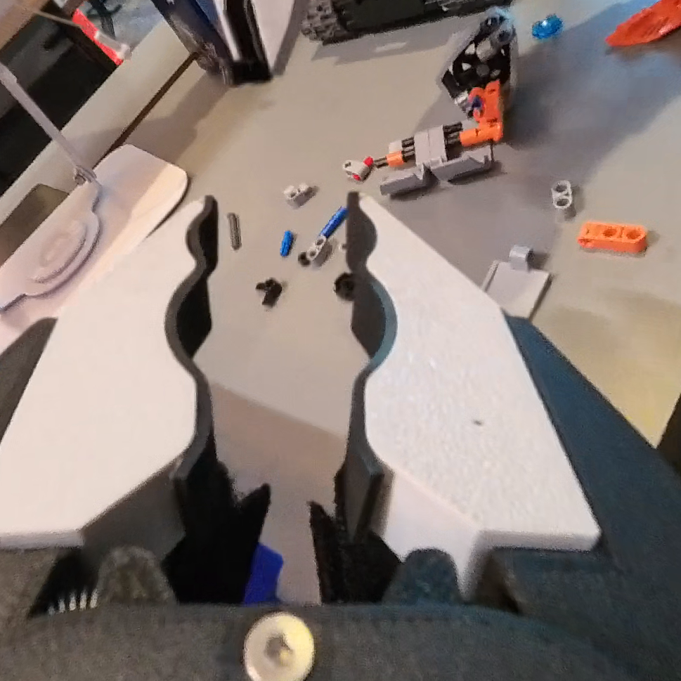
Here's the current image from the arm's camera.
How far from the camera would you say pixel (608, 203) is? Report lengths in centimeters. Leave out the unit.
24.3

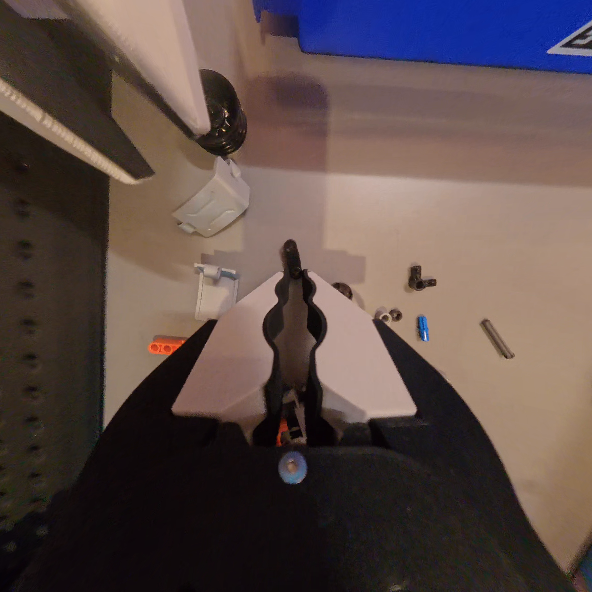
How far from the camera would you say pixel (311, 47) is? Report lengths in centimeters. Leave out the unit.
12.3

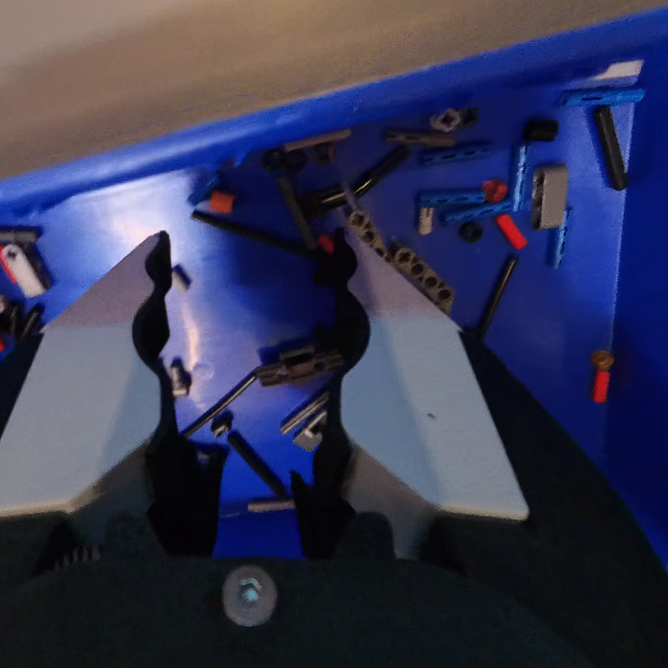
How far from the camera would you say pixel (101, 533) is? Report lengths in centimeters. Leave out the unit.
6.5

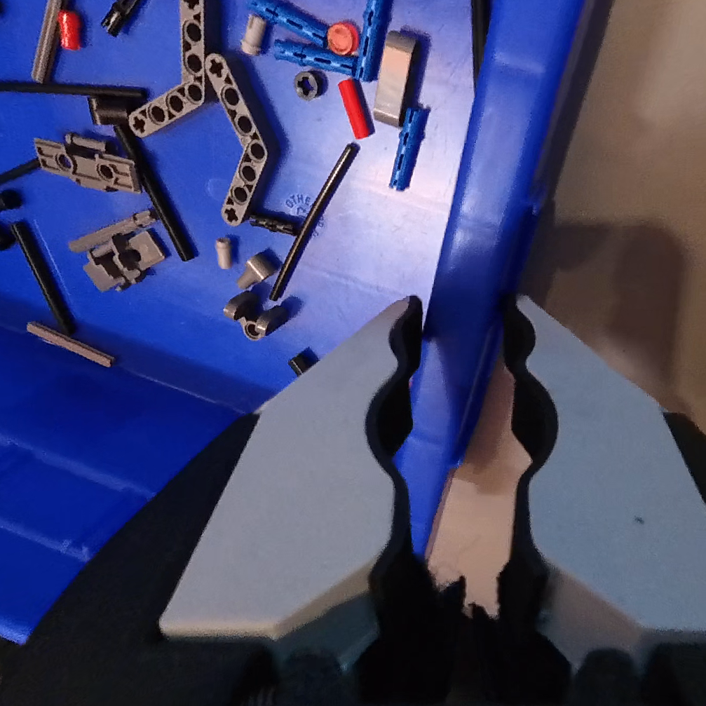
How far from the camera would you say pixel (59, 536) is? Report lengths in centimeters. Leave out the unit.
20.1

